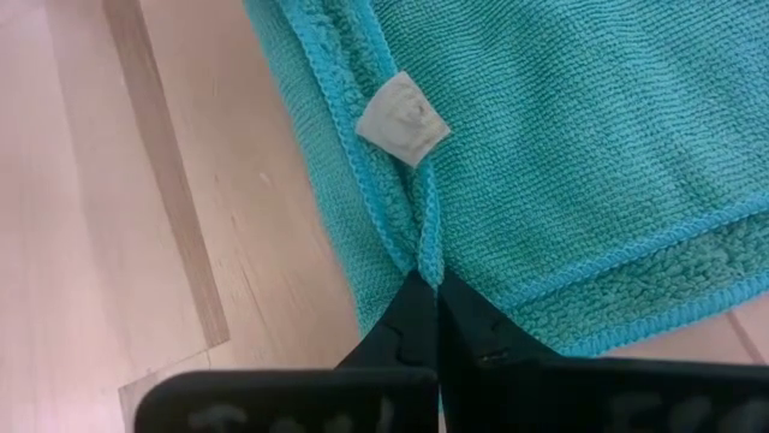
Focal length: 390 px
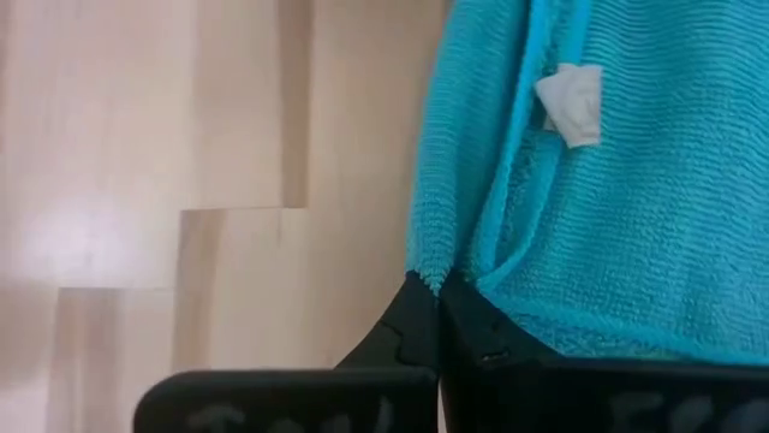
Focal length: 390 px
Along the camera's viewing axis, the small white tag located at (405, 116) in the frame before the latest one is 11 centimeters out.
